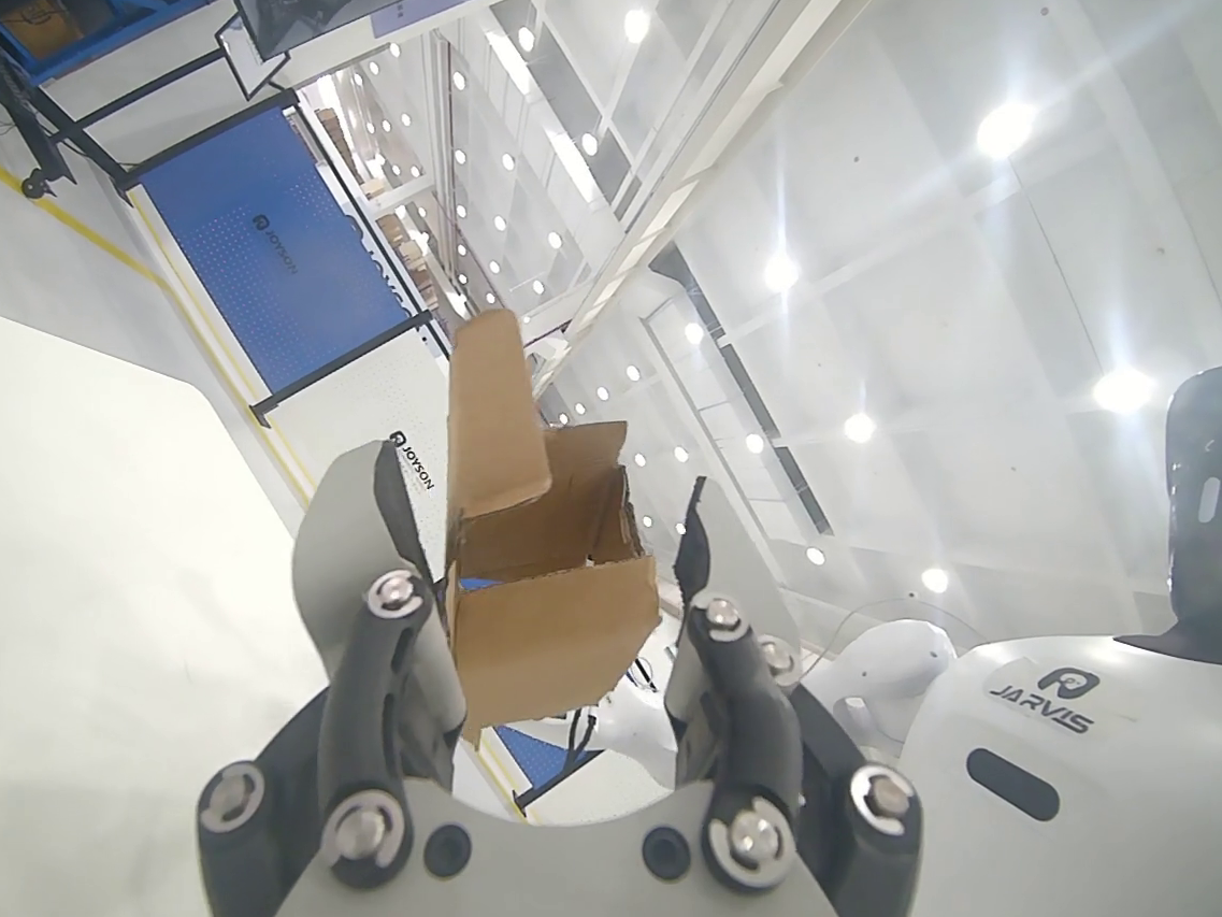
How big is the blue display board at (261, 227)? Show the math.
Actual span ≈ 145.1 cm
Opposite edges: (209, 141), (339, 355)
Span in the image = √((339 - 209)² + (355 - 141)²) = 250 px
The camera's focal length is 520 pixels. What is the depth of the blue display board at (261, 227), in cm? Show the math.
Distance = focal length · actual span / span in the image = 520 · 145.1 / 250 = 301.8 cm
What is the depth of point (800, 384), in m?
4.925
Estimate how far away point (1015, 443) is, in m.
3.583
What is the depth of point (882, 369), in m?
4.124
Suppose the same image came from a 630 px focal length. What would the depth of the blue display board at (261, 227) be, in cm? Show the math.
Distance = focal length · actual span / span in the image = 630 · 145.1 / 250 = 365.7 cm
